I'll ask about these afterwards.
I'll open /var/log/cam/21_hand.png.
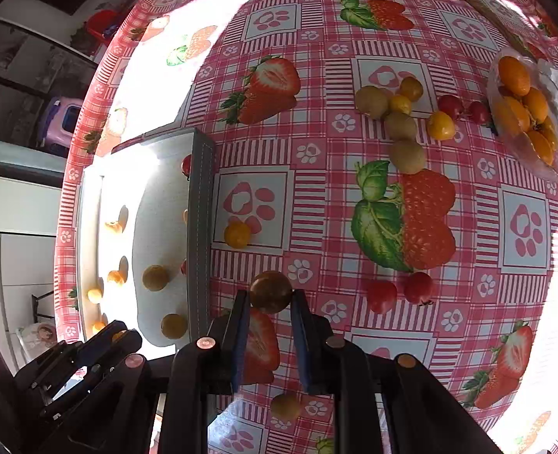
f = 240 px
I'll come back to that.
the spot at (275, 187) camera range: 193 mm
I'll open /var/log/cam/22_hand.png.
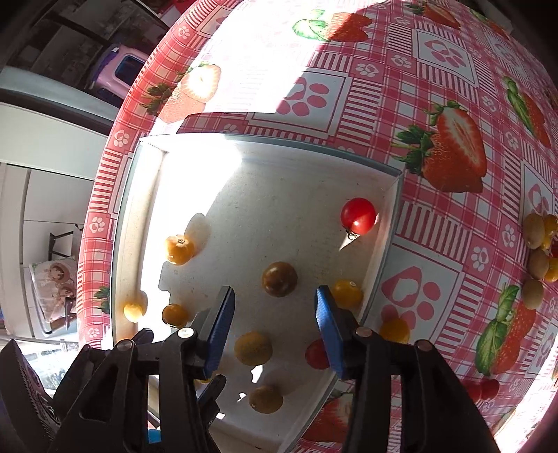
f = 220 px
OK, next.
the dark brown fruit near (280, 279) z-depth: 129 mm
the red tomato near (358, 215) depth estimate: 115 mm
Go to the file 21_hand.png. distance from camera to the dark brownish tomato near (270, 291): 114 mm
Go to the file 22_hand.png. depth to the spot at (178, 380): 54 mm
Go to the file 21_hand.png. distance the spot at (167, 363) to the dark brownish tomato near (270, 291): 60 mm
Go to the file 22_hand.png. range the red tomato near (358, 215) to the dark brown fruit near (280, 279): 60 mm
